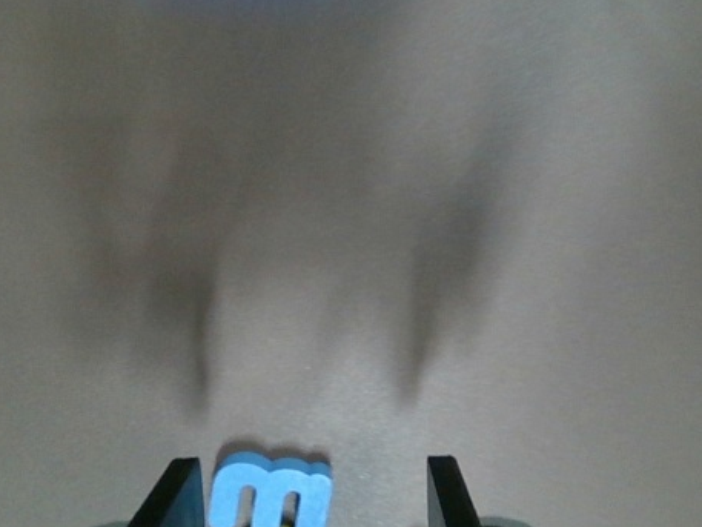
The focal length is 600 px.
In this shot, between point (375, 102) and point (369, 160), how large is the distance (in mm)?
17

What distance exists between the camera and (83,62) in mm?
167

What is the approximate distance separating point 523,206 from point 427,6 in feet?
0.21

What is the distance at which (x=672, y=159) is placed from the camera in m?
0.18

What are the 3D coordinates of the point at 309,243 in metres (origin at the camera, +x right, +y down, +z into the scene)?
(-0.012, -0.006, 0.179)

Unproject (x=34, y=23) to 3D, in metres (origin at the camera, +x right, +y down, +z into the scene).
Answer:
(-0.088, -0.067, 0.165)

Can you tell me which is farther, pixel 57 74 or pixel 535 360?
pixel 535 360

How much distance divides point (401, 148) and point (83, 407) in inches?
4.94

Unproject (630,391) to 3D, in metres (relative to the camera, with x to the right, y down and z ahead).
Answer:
(0.092, 0.042, 0.194)

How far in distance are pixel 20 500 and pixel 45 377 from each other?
0.04 m

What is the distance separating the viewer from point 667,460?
0.652 feet

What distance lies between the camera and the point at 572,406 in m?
0.19

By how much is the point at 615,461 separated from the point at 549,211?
88 millimetres

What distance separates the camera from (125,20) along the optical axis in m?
0.17

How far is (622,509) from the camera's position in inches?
7.89

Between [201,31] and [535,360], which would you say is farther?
[535,360]

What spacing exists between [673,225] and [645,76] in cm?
4.7

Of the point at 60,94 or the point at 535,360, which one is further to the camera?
the point at 535,360

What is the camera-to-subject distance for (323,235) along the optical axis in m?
0.18

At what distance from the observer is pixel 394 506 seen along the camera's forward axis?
19.5cm

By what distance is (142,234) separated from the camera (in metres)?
0.17
